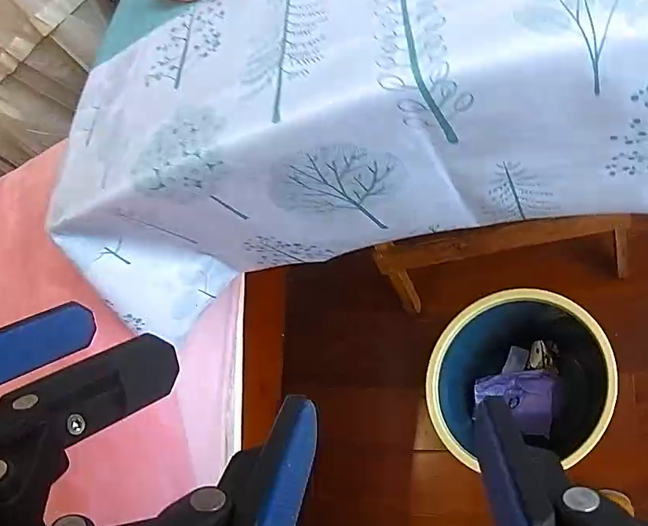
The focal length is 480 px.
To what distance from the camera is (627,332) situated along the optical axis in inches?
27.75

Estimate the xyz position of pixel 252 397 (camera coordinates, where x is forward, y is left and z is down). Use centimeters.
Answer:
(73.9, 11.7, 21.0)

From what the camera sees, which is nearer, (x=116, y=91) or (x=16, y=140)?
(x=116, y=91)

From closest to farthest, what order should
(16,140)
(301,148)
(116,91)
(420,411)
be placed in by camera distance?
1. (301,148)
2. (116,91)
3. (420,411)
4. (16,140)

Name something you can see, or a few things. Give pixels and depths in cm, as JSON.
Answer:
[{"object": "bin", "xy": [602, 365], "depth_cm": 51.0}]

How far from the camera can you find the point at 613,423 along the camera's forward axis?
67.2cm

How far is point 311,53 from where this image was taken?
28.0 cm

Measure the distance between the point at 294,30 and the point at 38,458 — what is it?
28.9cm

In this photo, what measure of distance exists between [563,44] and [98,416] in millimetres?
246

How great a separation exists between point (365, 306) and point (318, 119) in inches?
28.61

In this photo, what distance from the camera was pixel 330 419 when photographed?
0.924m

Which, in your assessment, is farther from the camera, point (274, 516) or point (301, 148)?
point (301, 148)

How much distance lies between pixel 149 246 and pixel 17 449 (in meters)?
0.321

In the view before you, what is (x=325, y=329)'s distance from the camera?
98.7cm

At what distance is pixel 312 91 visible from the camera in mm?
268

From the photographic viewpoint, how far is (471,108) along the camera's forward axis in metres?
0.228

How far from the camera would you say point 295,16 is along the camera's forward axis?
303mm

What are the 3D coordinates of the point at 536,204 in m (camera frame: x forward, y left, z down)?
(0.310, -0.145, -0.041)
